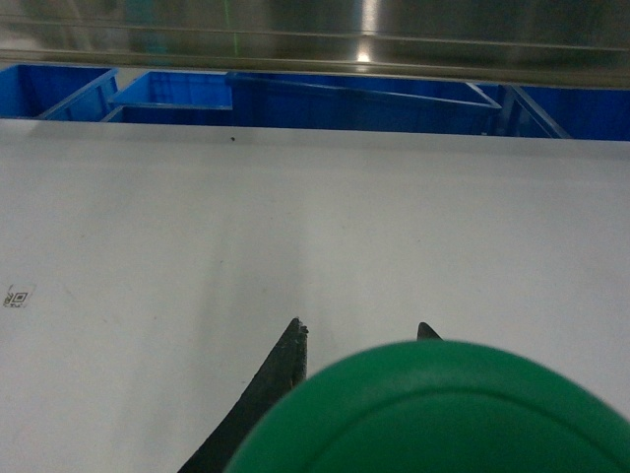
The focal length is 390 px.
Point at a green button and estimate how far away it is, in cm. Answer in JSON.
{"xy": [433, 413], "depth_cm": 5.7}
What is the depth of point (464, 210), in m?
0.361
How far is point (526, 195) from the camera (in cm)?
38.0
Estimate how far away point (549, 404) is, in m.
0.056
